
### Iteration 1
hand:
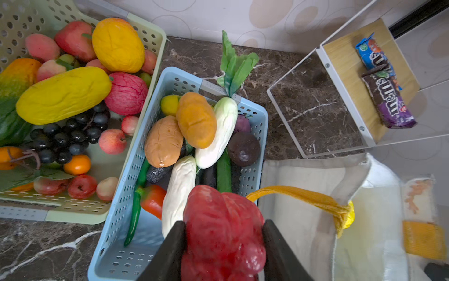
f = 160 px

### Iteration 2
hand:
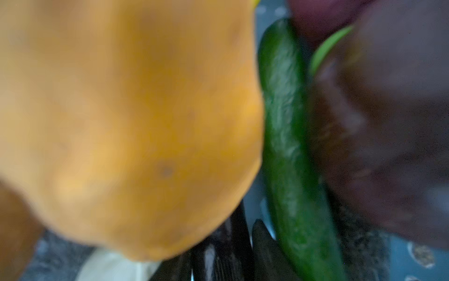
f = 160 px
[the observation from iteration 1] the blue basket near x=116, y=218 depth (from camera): 8.6 inches
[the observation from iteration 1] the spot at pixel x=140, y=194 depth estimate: 10.3 inches
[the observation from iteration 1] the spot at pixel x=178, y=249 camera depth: 2.8 inches
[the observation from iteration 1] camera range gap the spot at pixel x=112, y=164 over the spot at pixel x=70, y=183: 1.7 inches
